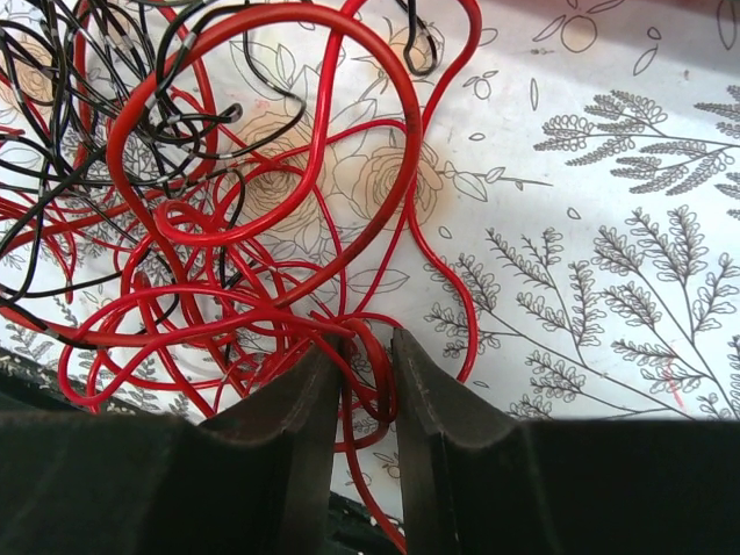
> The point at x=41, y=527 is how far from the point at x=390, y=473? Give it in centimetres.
14.7 centimetres.
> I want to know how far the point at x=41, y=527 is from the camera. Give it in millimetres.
29 millimetres.
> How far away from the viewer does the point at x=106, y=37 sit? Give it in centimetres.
15.6 centimetres.
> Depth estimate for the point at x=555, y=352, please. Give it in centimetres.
14.1 centimetres.
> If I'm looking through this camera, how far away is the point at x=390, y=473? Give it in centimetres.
16.3 centimetres.
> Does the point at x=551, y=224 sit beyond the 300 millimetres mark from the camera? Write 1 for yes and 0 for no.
0
